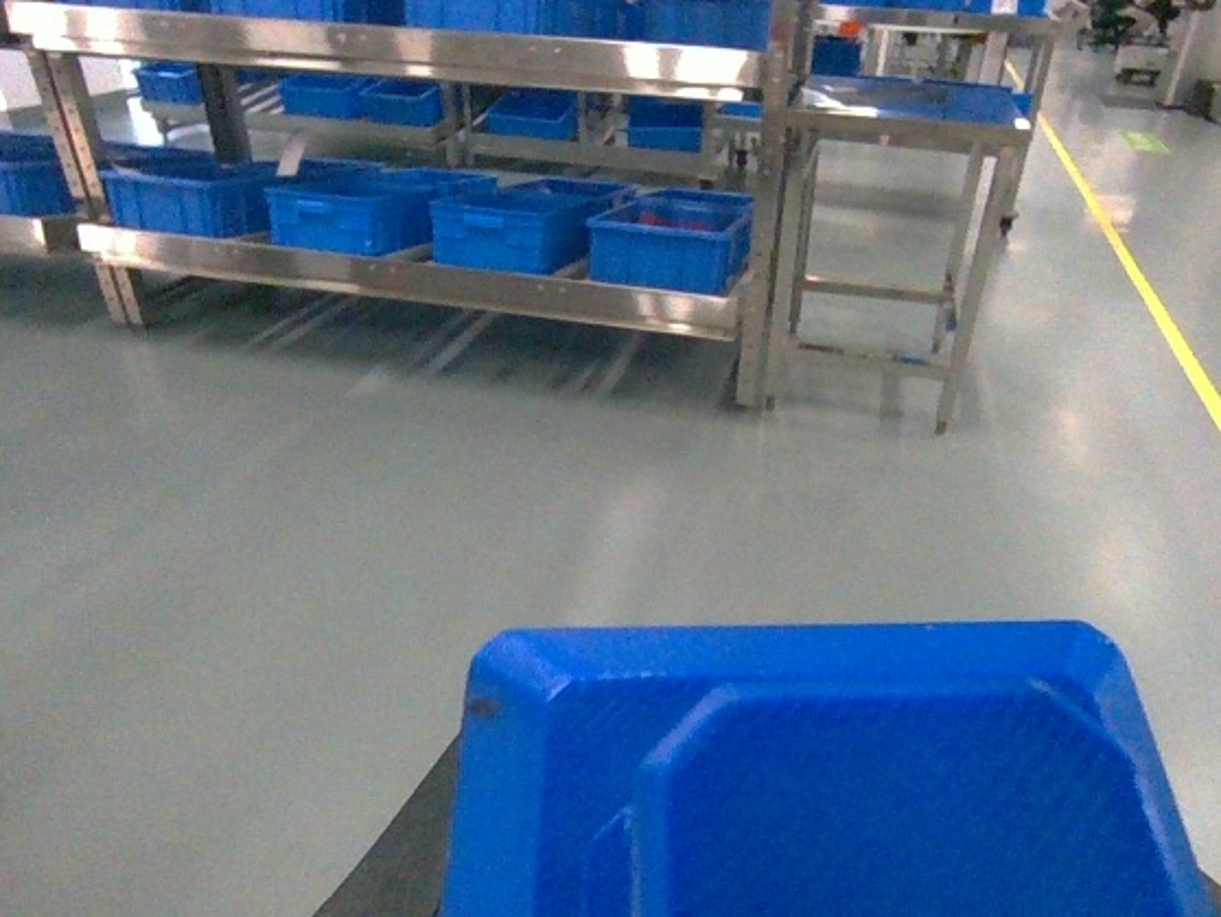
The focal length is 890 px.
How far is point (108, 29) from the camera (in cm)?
210.8
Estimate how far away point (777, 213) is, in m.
2.139
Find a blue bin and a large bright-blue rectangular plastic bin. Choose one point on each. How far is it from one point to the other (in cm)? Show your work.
Blue bin: at (659, 244), depth ~ 213.2 cm
Large bright-blue rectangular plastic bin: at (373, 215), depth ~ 226.2 cm
Difference in the image plane ~ 74.6 cm
Depth difference = 226.2 - 213.2 = 13.0 cm
Straight-line distance = sqrt(difference in the image plane**2 + depth difference**2) = sqrt(74.6**2 + 13.0**2) = 75.7 cm
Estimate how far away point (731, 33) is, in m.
2.248
